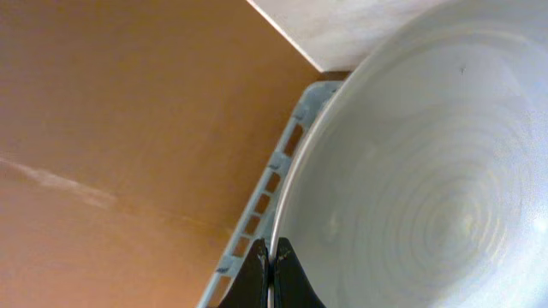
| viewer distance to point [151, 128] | 18.1 in. |
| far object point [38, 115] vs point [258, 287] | Point [38, 115]. |
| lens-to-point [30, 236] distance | 15.7 in. |
